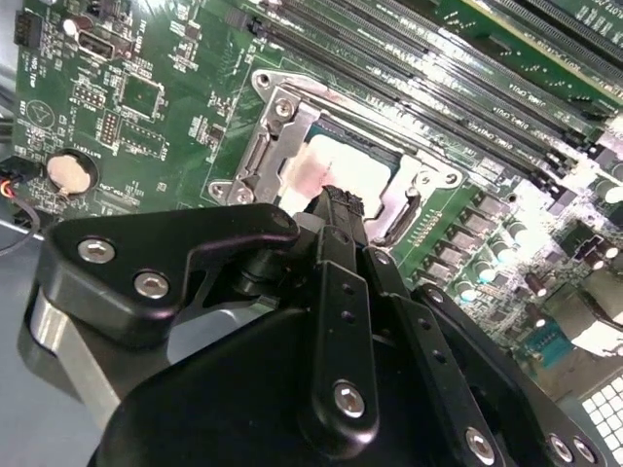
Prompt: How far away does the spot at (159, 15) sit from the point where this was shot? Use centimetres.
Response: Depth: 15 cm.

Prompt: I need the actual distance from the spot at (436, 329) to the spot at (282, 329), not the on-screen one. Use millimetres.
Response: 39 mm or so.

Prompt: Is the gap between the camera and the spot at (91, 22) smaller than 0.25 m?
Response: yep

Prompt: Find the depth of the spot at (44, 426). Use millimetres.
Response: That's 155 mm.

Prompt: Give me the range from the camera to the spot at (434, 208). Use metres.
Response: 0.19 m from the camera.

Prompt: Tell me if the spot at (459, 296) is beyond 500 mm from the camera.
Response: nope

